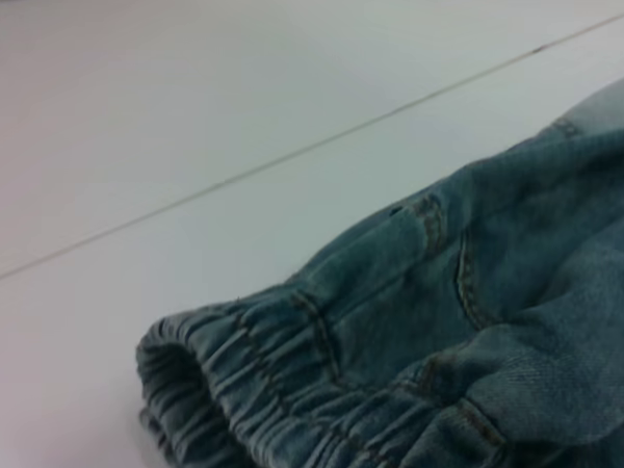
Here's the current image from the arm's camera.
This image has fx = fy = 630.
Input: checking depth order, point (537, 129) or point (27, 413) nearer the camera?
A. point (537, 129) B. point (27, 413)
Output: B
Input: how far apart point (269, 202) and point (606, 71)
A. 8.3 cm B. 15.6 cm C. 29.1 cm D. 4.5 cm
Output: C
Input: Would point (300, 89) be farther from the viewpoint than point (70, 19)?
A. No B. Yes
Output: A
Input: Can you measure point (70, 19) to point (537, 129)?
A. 99.9 cm B. 57.7 cm C. 33.3 cm D. 19.2 cm
Output: B
Input: Point (66, 295) to point (27, 413), how far?
A. 7.7 cm B. 14.5 cm C. 2.1 cm D. 4.1 cm
Output: A
Input: What's the camera depth reading for point (269, 202)?
A. 18.1 cm B. 8.4 cm C. 38.8 cm
Output: C
Input: How much distance separates the camera from point (606, 71)?
A. 85.0 cm B. 253.6 cm C. 146.8 cm D. 49.2 cm
Output: D
